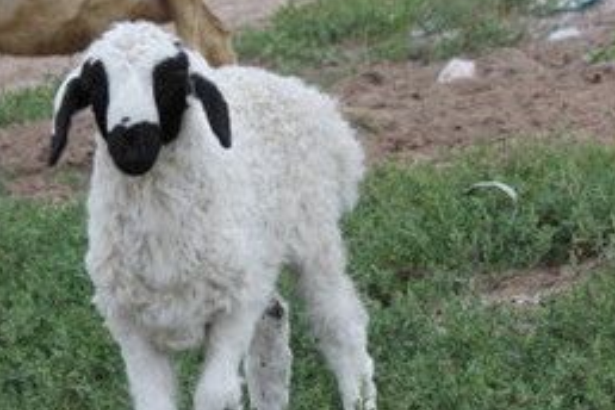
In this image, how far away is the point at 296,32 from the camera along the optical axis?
11.6 m

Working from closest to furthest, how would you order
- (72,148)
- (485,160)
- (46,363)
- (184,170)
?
(184,170) < (46,363) < (485,160) < (72,148)

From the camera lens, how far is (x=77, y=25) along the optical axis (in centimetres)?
1001

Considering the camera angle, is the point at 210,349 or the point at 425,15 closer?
the point at 210,349

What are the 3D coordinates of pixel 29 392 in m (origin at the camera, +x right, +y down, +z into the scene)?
(-0.84, 0.57, 6.40)

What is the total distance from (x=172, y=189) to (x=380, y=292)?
1799mm

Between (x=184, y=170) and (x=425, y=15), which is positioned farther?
(x=425, y=15)

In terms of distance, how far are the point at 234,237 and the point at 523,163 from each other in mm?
2676

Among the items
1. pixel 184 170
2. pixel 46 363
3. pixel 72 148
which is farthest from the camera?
pixel 72 148

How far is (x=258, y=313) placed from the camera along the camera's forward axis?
542 cm

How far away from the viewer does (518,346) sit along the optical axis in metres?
6.24

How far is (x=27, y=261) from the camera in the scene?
7456mm

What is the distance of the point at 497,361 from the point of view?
6126 mm

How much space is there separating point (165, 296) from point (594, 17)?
6.01m

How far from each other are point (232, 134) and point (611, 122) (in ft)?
11.3

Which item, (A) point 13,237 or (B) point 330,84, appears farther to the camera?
(B) point 330,84

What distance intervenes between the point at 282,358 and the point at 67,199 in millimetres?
2940

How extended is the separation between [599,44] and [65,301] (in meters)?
4.09

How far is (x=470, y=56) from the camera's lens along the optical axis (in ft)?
34.9

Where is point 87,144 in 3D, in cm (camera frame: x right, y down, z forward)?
(-104, -29, 990)

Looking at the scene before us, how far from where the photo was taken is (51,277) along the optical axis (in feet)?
23.7

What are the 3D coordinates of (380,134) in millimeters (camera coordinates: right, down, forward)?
(311, -301, 9059)

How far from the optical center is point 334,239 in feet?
19.4
